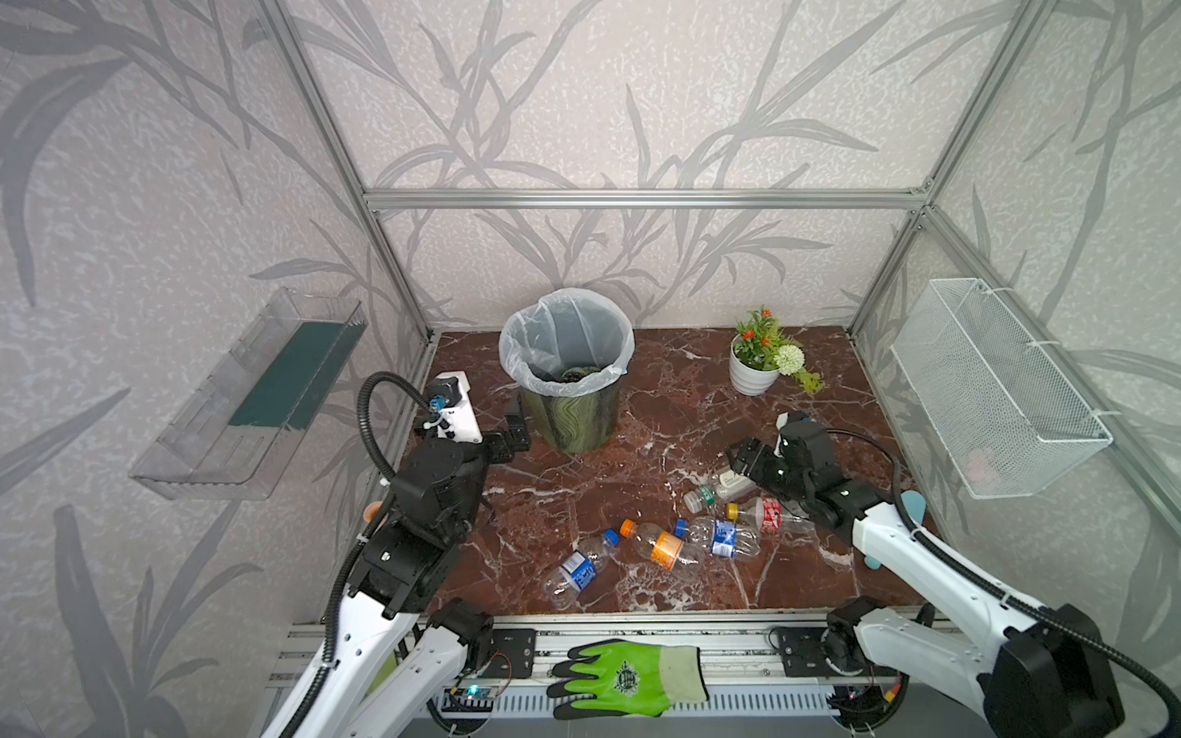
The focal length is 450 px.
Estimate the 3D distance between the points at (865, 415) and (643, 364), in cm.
54.0
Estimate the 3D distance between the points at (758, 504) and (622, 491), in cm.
27.4
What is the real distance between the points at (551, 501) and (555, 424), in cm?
16.3
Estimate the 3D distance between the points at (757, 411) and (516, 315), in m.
0.59
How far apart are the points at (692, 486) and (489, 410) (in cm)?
50.0
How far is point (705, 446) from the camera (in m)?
1.01
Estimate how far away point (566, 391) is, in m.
0.78
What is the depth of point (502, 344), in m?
0.85
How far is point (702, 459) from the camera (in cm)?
98.5
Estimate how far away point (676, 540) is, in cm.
82.4
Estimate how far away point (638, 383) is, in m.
1.13
